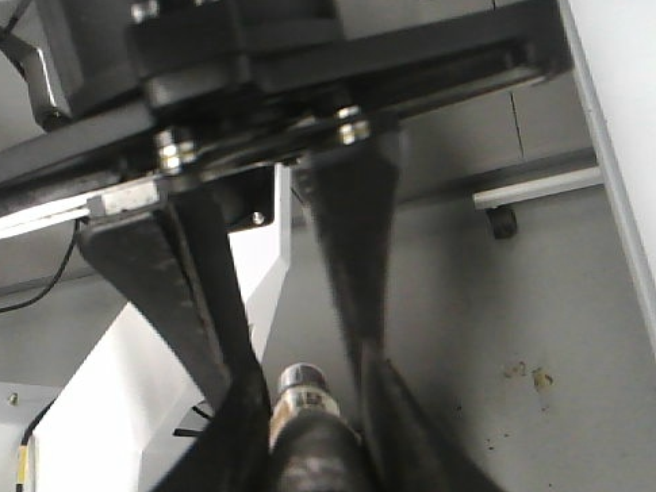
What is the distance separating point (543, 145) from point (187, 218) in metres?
1.069

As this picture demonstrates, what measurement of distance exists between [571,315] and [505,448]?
0.254m

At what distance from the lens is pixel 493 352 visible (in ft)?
3.882

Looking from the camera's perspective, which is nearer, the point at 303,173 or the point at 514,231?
the point at 303,173

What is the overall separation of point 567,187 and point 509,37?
112.1 centimetres

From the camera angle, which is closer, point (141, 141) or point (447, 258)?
point (141, 141)

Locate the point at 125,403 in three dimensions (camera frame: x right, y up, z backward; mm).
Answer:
(-166, -129, -545)

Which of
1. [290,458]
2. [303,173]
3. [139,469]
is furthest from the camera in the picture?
[139,469]

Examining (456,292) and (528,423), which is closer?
(528,423)

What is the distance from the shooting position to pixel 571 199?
126.1cm

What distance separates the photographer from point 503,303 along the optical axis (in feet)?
3.990

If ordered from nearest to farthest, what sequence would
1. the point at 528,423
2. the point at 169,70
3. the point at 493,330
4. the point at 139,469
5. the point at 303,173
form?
1. the point at 169,70
2. the point at 303,173
3. the point at 139,469
4. the point at 528,423
5. the point at 493,330

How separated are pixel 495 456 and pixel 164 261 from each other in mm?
1052

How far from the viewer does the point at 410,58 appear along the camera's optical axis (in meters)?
0.148

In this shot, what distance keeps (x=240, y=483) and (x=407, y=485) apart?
19 millimetres

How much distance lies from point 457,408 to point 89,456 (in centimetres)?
73.8

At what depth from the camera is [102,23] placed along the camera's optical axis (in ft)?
0.462

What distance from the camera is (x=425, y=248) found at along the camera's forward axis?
131.8cm

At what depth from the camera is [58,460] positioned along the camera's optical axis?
572 mm

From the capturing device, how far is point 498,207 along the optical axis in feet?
4.116

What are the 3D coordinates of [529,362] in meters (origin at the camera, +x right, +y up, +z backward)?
(0.343, -0.199, -1.154)

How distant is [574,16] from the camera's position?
0.584 metres

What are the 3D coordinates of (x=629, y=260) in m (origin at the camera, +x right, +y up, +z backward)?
(0.210, -0.010, -0.476)
